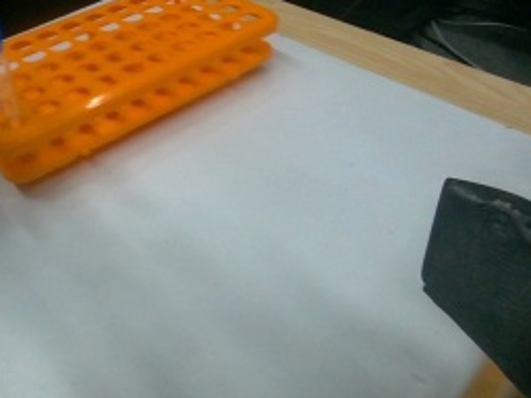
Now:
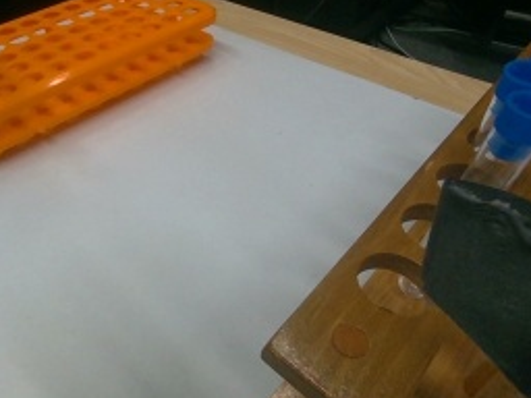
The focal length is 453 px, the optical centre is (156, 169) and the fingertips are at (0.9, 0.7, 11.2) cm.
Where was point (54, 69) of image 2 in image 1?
[102, 82]
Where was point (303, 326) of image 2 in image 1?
out of view
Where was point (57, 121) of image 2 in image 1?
[101, 141]
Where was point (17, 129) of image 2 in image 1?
[59, 150]
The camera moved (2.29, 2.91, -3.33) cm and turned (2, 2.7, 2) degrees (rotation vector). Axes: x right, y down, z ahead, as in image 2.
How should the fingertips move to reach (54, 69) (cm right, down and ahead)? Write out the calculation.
Same point in image 1: (102, 82)
Lens distortion: small
With the camera's turn undone = (102, 82) rotated by (-2, -2.7, -2) degrees = (78, 100)
Parallax in y = 100 - 69 = 31 px
Pixels from centre = 100 - 169 = -69 px
Depth = (focal length · move down - pixels from centre · move ahead) / parallax = (453 · 2.91 - (-69) · (-3.33)) / 31 = (1318.23 - 229.77) / 31 = 1088.46 / 31 = 35.1 cm
Right of the camera = (x - centre x) · depth / focal length = (54 - 156) · 35.1 / 453 = -7.9 cm
Down from the camera = (y - centre y) · depth / focal length = (69 - 169) · 35.1 / 453 = -7.7 cm
From the fingertips = (right, down, depth) - fingertips = (-7.9, -7.7, 35.1) - (0.9, 0.7, 11.2) = (-8.8, -8.4, 23.9) cm
Is that point where the fingertips would close? no
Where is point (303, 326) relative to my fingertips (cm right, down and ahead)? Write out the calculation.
Same point in image 1: out of view, so can't triangulate
Estimated depth ≈ 13.0 cm
Right of the camera = (x - centre x) · depth / focal length = (303 - 156) · 13.0 / 453 = 4.2 cm
Down from the camera = (y - centre y) · depth / focal length = (326 - 169) · 13.0 / 453 = 4.5 cm
From the fingertips = (right, down, depth) - fingertips = (4.2, 4.5, 13.0) - (0.9, 0.7, 11.2) = (3.3, 3.8, 1.8) cm
Is that point where the fingertips would close? no
